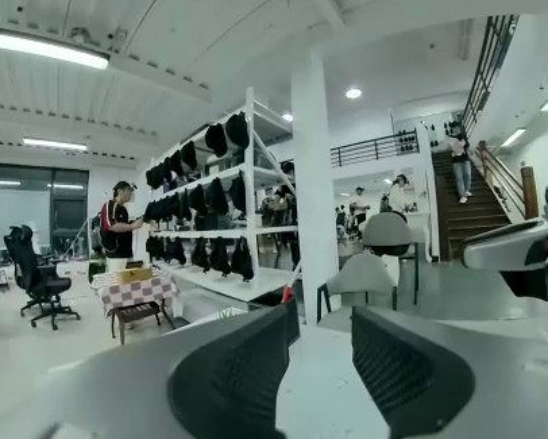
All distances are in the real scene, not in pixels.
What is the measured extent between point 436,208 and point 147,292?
11.607ft

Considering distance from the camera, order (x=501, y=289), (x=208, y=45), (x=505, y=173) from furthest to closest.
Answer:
(x=505, y=173) > (x=208, y=45) > (x=501, y=289)

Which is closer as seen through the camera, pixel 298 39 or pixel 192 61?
pixel 298 39

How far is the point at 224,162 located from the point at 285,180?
52.5 cm

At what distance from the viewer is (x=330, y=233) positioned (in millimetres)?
1527

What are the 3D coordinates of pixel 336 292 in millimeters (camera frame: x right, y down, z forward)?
(418, 511, 1315)

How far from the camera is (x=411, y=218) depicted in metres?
2.61

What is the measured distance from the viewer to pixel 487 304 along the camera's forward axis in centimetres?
99.2

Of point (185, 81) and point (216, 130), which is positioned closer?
point (216, 130)

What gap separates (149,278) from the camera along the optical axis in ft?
5.50

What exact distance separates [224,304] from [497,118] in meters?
5.46

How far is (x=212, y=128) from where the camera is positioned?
4.605 ft

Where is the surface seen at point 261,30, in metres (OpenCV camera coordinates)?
(-0.212, -1.770, 1.520)

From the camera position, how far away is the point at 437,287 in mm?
1557

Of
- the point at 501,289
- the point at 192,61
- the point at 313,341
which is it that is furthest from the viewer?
the point at 192,61

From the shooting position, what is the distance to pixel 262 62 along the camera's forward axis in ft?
6.31

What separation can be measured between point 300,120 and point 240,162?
58.6cm

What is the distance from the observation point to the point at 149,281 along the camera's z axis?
165.0 cm

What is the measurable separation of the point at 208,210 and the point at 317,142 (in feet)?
3.29

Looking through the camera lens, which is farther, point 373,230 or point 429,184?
point 429,184

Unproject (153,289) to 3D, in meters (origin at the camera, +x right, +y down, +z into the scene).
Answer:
(-1.057, 0.598, 1.665)

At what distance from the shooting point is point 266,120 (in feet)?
4.82

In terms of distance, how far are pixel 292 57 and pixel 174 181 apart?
6.028ft
